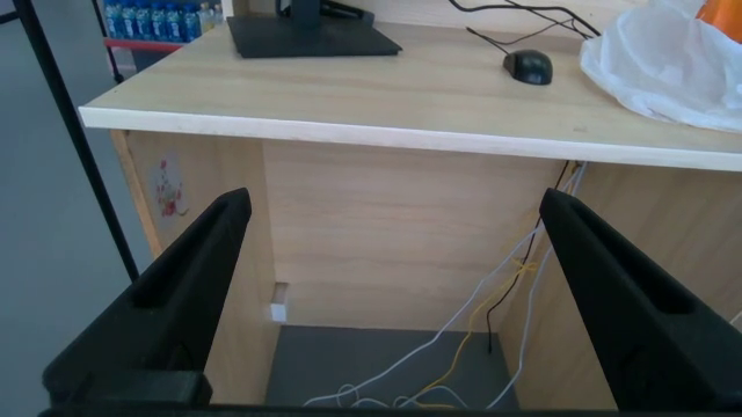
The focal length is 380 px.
Measured across, the mouse near (526, 63) comes to 6.0 cm.
From the viewpoint of this photo, the mouse near (526, 63) is 48.4 cm away.
